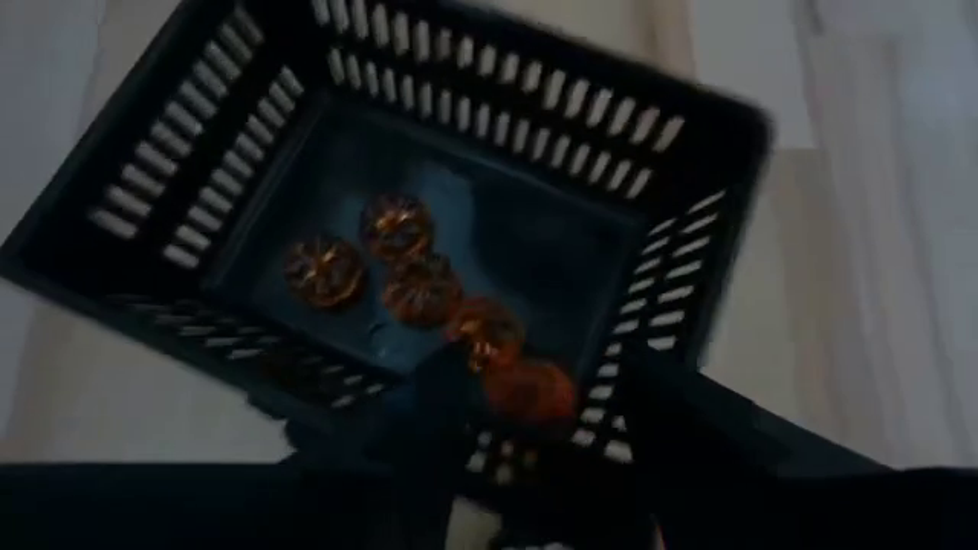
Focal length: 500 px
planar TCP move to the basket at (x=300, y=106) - 3 inches to the left, 2 inches up
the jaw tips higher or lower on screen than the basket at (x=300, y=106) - lower
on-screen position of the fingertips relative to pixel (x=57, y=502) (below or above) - above
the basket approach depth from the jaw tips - 3 inches
